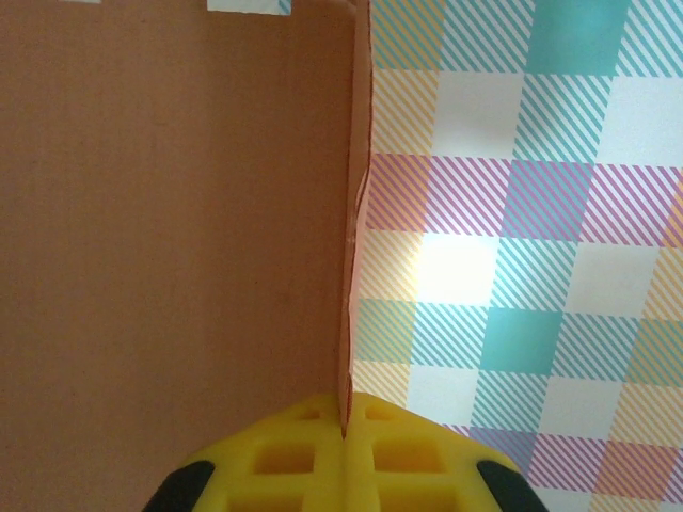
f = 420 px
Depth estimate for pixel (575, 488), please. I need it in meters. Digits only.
0.568
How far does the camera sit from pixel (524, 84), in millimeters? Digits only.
432
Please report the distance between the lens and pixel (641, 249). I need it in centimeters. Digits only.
46.7
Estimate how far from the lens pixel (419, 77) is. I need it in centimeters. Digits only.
43.9
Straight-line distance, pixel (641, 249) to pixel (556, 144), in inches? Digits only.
6.2
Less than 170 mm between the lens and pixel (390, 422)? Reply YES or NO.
YES.
